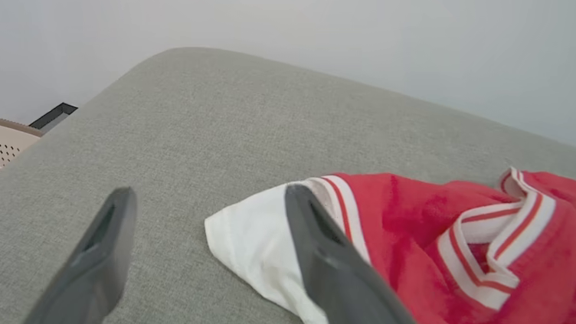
Measure how far pixel (95, 260) and pixel (133, 12) are from each other. [centimetres]
~73.7 cm
How much is the distance from pixel (37, 79) to pixel (188, 228)? [centimetres]
About 75.1 cm.
how far apart pixel (123, 127) and pixel (564, 258)
[centimetres]
Best guess: 33.0 cm.
nearer the camera? pixel (123, 127) or pixel (95, 260)
pixel (95, 260)
Give me the depth of pixel (133, 12). [centimetres]
Depth: 68.3 cm.
Pixel (505, 286): less than 10 cm from camera?
No
